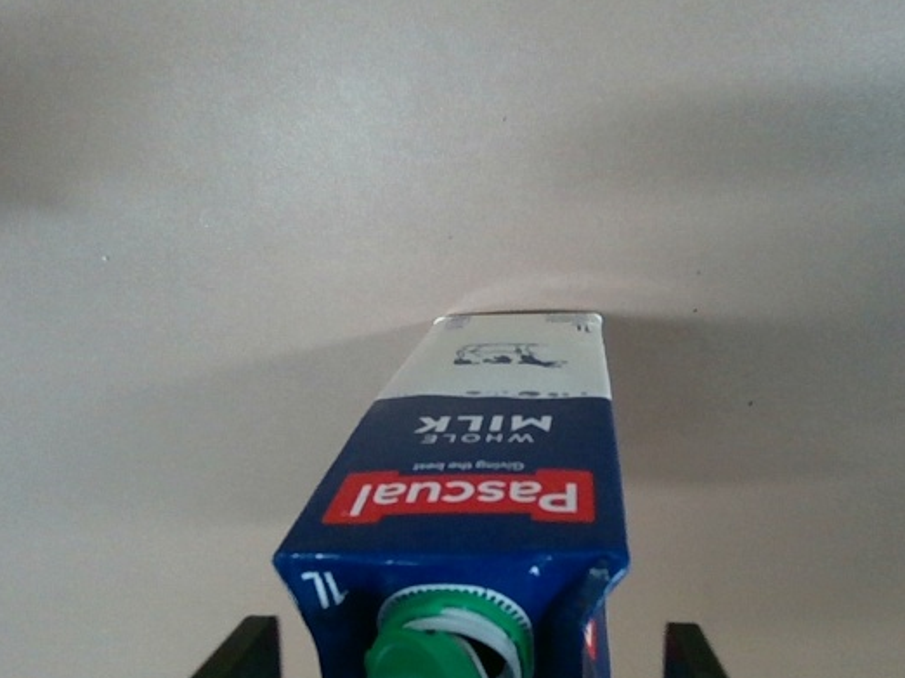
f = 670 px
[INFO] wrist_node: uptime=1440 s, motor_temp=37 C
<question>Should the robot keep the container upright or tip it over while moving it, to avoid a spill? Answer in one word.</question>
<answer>Upright</answer>
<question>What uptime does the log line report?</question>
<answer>The log line reports an uptime of 1440 s.</answer>
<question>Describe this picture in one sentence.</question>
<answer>A blue and white Pascual whole milk carton with an open green cap stands on a plain light surface, with the dark tips of a gripper at the bottom edge.</answer>
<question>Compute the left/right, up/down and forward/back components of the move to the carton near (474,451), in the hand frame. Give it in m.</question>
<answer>Right by 0.000 metres, then up by 0.051 metres, then forward by 0.004 metres</answer>
